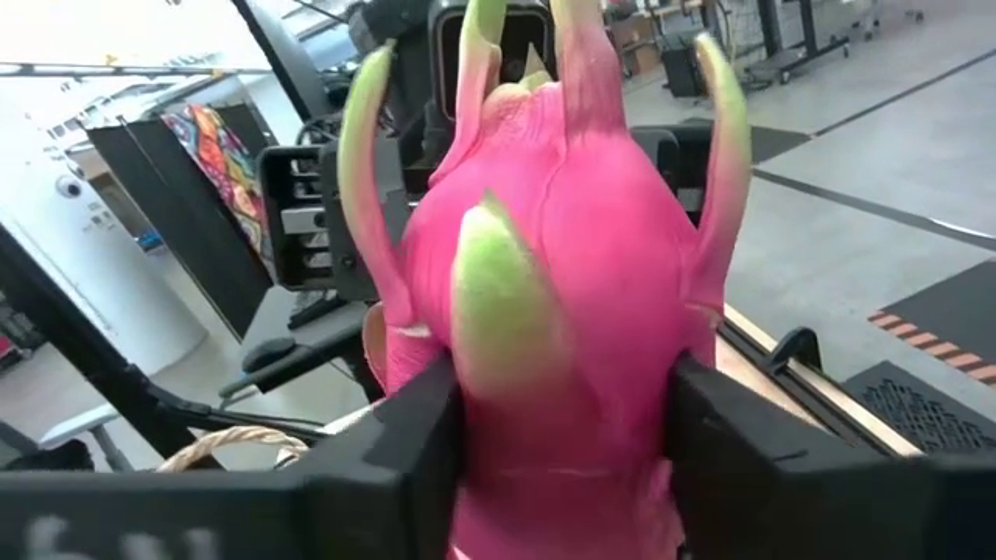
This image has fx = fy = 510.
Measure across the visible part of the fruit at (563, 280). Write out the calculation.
True size ≈ 6.9 cm
Opposite edges: (374, 280), (724, 280)
Size in the image = 724 - 374 = 350 px
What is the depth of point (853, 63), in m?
4.116
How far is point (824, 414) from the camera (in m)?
0.513
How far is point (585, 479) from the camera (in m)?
0.092
